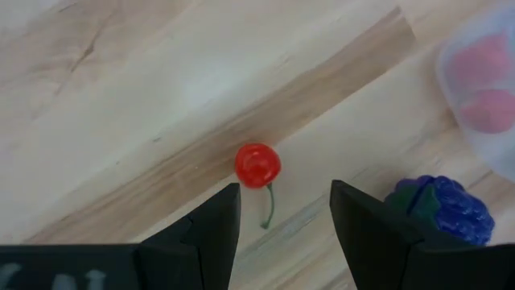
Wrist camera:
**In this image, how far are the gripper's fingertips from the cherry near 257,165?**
3.7cm

